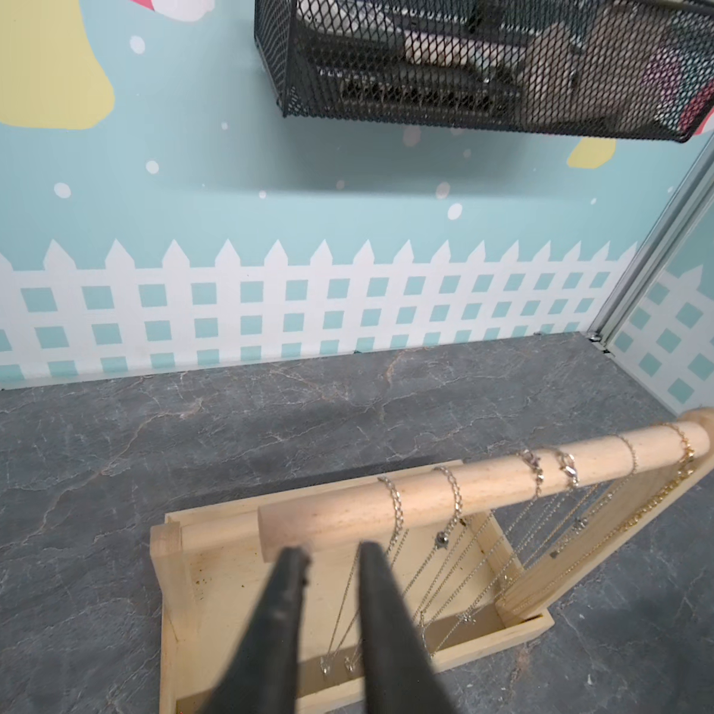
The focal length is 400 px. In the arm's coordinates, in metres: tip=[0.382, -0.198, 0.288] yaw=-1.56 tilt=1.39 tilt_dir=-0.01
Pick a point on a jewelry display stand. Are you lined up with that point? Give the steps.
Jewelry display stand: at (512, 578)
Spot straight below the gripper: below the image
Error right in the image ~ 0.201 m
Error up in the image ~ 0.120 m
Image right, in the arm's axes = (cos(yaw), sin(yaw)) = (cos(-1.56), sin(-1.56)) = (0.011, -1.000)
Image up, in the arm's axes = (-sin(yaw), cos(yaw)) = (1.000, 0.011)
Move = error right * image right + error up * image up = 0.201 * (0.011, -1.000) + 0.120 * (1.000, 0.011) = (0.122, -0.200) m
Target = tip + move = (0.382, -0.198) + (0.122, -0.200) = (0.504, -0.398) m
Distance to move = sqrt(0.122**2 + (-0.200)**2) = 0.234 m
Lined up (within 0.02 m)? 0.234 >= 0.02, so no
